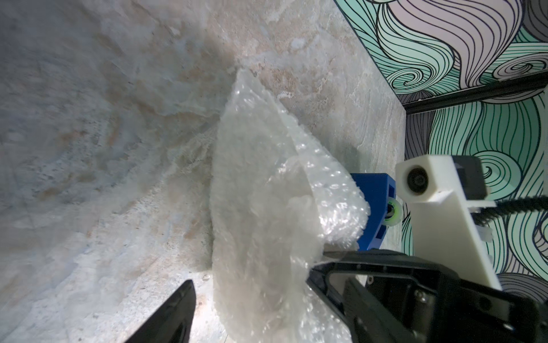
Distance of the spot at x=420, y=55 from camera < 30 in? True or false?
True
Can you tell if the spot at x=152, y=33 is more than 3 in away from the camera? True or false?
True
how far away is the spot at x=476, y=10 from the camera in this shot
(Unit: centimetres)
37.7 cm
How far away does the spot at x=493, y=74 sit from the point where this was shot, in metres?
0.528 m
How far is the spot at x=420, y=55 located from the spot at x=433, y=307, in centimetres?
59.9 cm
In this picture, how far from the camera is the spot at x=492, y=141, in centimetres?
56.0 cm
